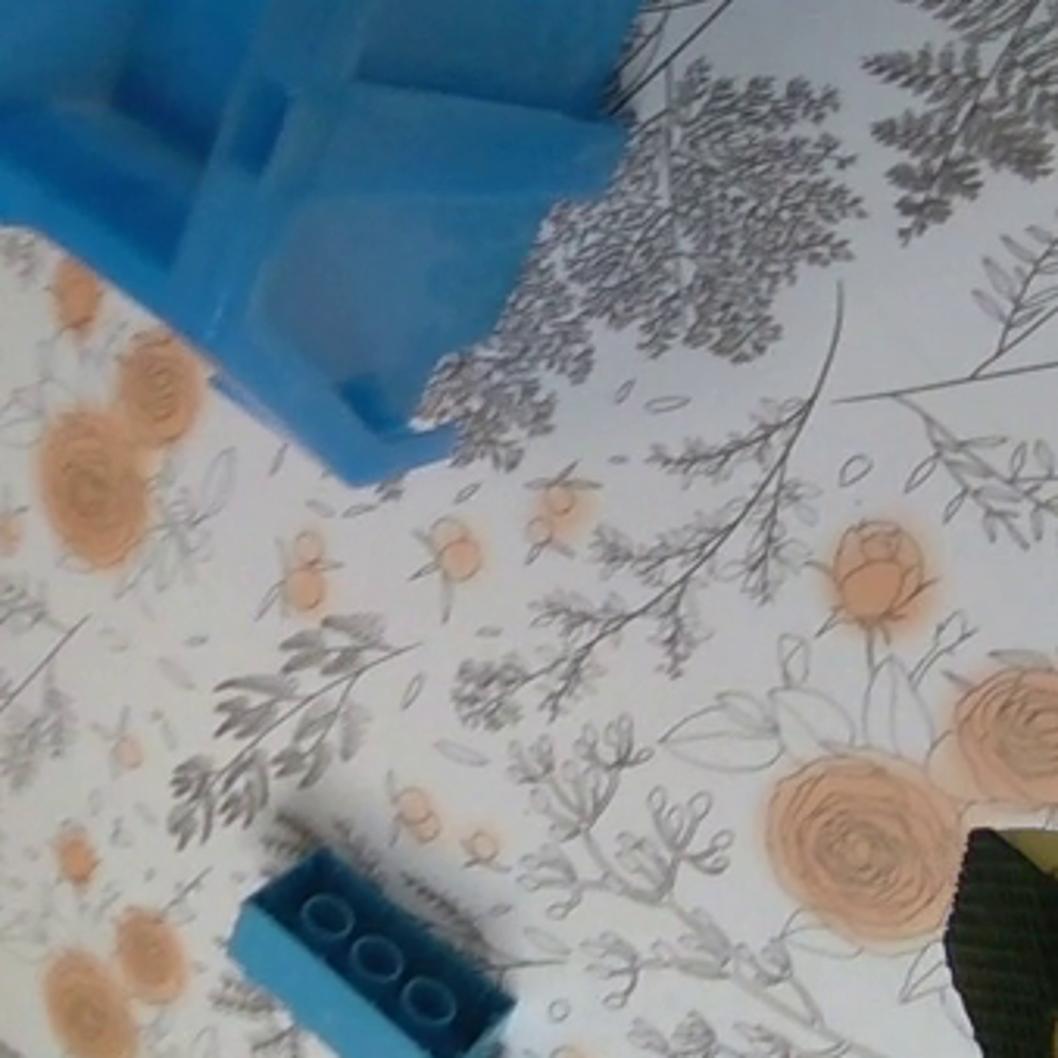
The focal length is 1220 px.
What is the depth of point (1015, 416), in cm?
21.5
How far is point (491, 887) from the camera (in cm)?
29.2
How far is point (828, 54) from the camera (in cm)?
22.3
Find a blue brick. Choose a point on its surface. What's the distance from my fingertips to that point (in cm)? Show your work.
Where the fingertips would meet: pixel (421, 894), depth ≈ 9.3 cm
Blue brick: pixel (372, 984), depth ≈ 28.4 cm
Ahead = object depth - fingertip depth = 28.4 - 9.3 = 19.1 cm
Right of the fingertips ≈ -0.9 cm
Down from the fingertips ≈ 9.4 cm
Straight-line distance = √(ahead² + right² + down²) = √(19.1² + (-0.9)² + 9.4²) = 21.3 cm
